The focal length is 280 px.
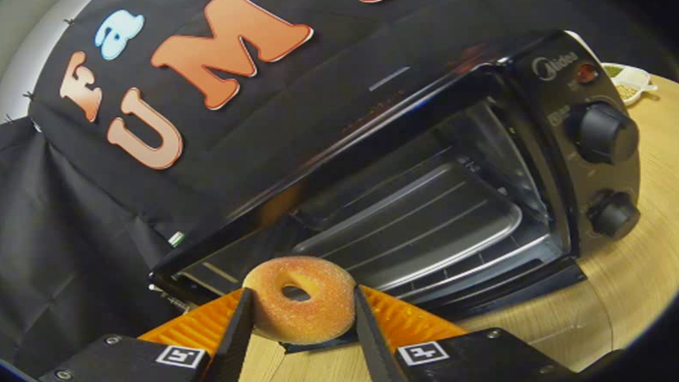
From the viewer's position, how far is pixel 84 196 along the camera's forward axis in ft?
2.629

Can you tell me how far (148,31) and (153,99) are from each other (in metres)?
0.243

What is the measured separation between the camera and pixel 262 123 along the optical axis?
666 millimetres

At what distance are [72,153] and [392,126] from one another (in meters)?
1.320

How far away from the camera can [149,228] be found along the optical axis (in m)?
0.934

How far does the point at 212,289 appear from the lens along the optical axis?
0.767 feet

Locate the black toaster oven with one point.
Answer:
[434, 156]

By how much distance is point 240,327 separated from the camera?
3.92 inches

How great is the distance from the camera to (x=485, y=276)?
16.4 cm

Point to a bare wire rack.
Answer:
(425, 216)

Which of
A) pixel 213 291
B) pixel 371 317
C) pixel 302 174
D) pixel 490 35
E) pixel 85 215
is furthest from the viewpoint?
pixel 85 215

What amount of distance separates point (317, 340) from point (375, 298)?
1.46 inches

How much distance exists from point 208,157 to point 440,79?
0.757m

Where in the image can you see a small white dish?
(633, 83)

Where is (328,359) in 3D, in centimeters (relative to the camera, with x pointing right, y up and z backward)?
(-0.5, -18.5, -22.6)

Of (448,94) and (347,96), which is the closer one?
(448,94)

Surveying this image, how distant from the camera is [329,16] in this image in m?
0.508

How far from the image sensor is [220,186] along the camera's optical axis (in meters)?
0.796

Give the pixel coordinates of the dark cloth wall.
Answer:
(28, 233)

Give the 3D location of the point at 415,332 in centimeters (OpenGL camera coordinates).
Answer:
(3.1, -6.1, -9.3)

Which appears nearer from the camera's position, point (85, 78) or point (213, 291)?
point (213, 291)
